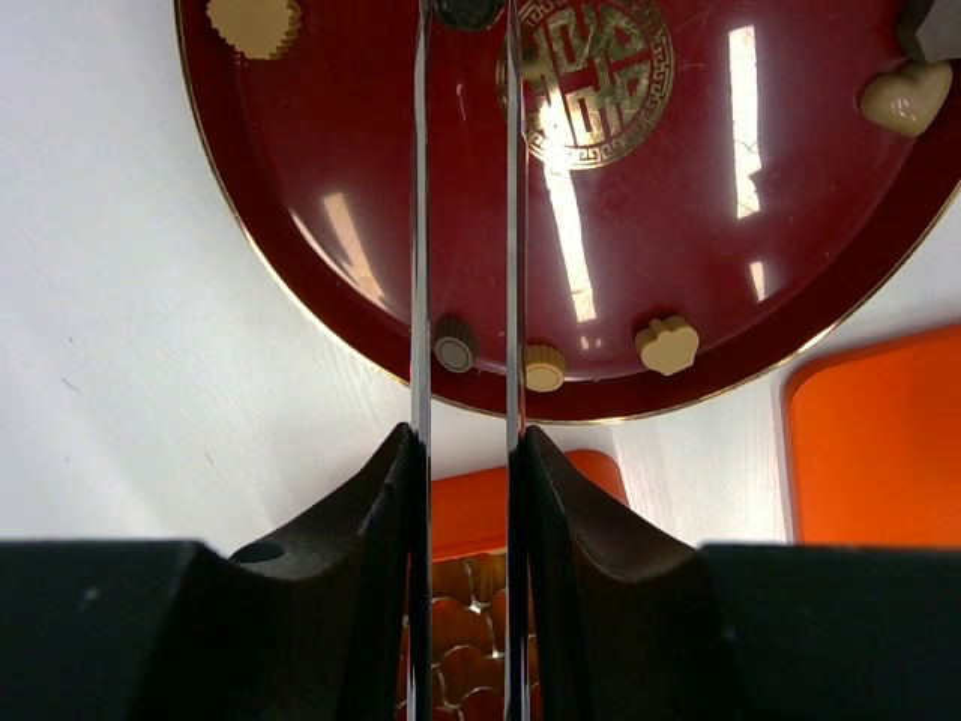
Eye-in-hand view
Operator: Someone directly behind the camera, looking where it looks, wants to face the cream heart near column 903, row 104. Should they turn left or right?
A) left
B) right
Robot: B
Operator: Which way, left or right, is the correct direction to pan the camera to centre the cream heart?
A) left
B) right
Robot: B
